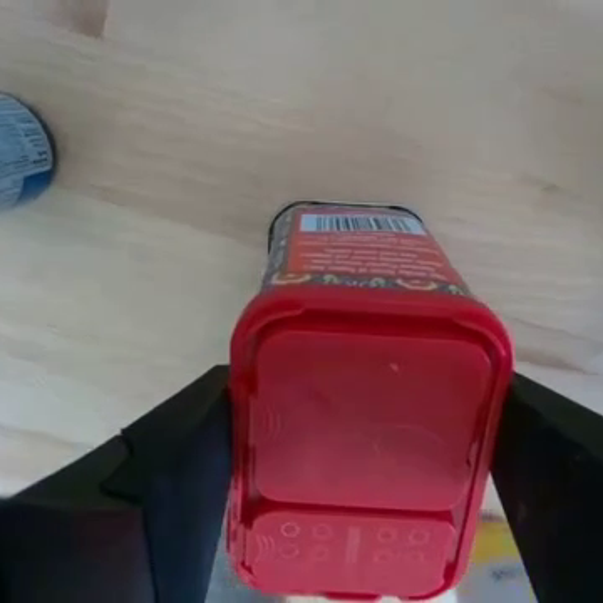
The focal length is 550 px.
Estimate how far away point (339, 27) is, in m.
0.16
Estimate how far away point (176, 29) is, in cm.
15.7
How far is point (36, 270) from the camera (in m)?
0.18
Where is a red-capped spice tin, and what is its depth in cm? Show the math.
Position in the image: (372, 350)
Edge pixels: (231, 396), (499, 406)
Span in pixels = √((499 - 231)² + (406 - 396)²) = 268 px
Actual span ≈ 4.5 cm
Distance = focal length × actual span / span in pixels = 550 × 4.5 / 268 = 9.2 cm
